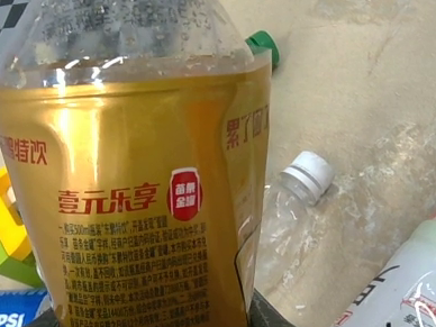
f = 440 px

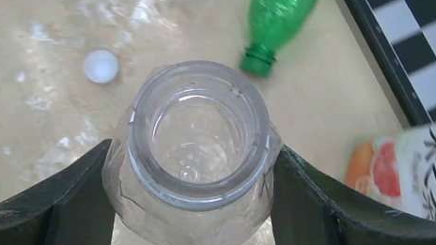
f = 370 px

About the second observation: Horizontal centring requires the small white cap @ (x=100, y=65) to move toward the right.
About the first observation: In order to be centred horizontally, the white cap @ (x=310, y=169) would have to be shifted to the left.
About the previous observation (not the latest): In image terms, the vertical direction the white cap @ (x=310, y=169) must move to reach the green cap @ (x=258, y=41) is up.
